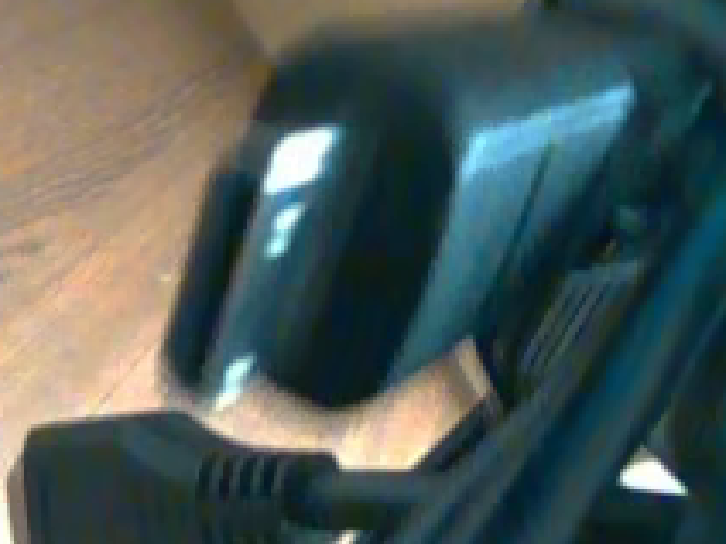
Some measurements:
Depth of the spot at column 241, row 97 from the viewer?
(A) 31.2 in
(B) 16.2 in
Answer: A
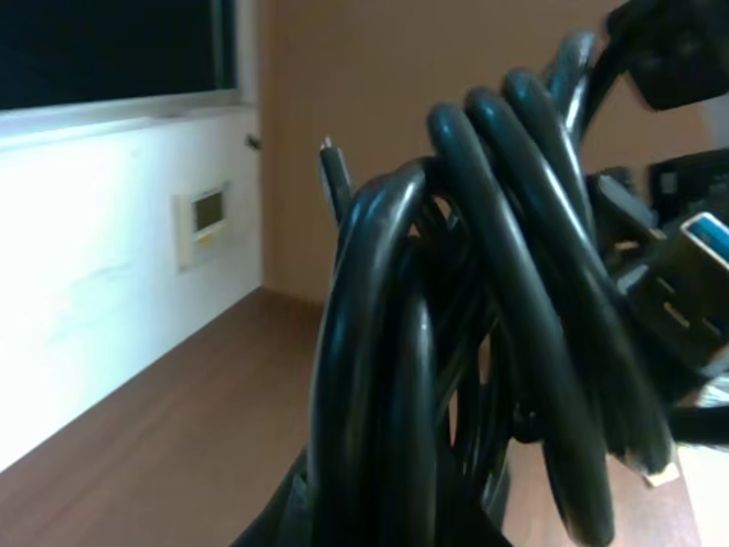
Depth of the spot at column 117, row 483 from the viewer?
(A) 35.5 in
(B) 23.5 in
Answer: B
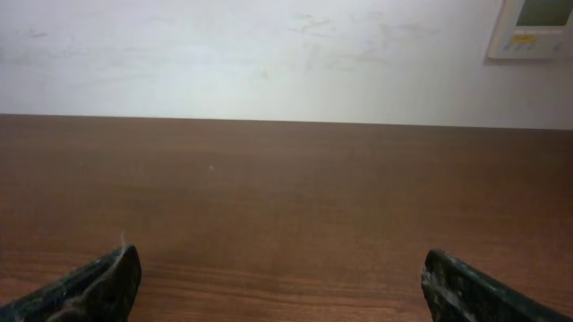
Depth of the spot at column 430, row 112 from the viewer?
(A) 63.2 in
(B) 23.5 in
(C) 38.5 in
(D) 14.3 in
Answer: B
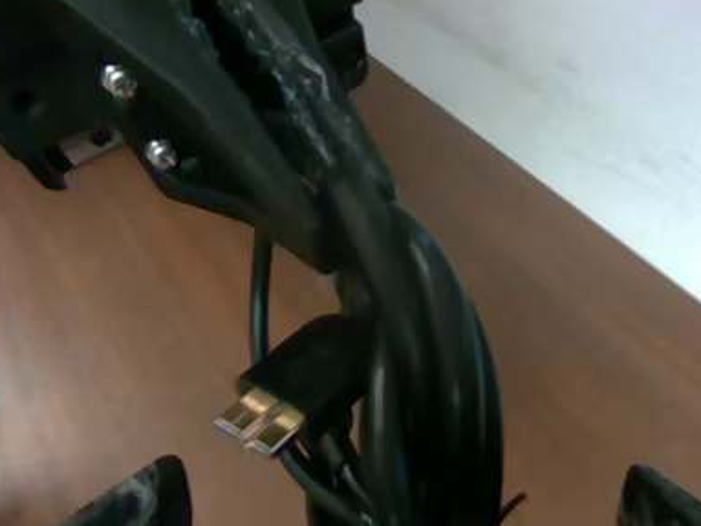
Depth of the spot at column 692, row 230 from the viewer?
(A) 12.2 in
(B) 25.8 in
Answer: B
